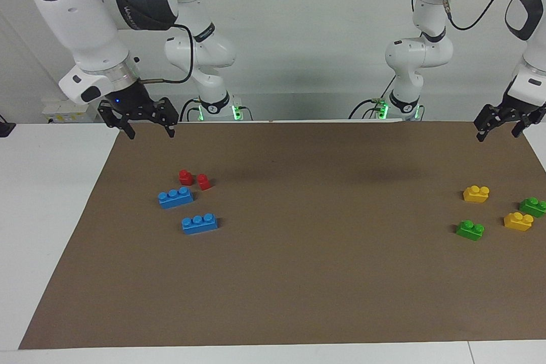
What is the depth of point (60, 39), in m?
0.485
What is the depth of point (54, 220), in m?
0.971
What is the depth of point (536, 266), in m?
0.919
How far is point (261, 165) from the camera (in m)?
1.114
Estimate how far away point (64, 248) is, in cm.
91.7
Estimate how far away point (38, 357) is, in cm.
75.8
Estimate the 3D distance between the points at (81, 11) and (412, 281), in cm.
92.5
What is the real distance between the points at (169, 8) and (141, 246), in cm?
68.0
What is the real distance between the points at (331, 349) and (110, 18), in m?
0.828
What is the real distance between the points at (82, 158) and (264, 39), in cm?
100.6
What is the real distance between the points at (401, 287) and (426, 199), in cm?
32.0
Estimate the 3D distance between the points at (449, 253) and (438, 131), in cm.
51.1
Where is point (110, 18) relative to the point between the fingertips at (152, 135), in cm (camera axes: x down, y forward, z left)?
-15.8, -22.3, -4.7
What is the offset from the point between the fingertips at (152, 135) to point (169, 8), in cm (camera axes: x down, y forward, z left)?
-19.5, -18.7, -12.7
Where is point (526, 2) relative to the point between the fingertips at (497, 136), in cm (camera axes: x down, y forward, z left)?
-21.6, -19.9, 6.5
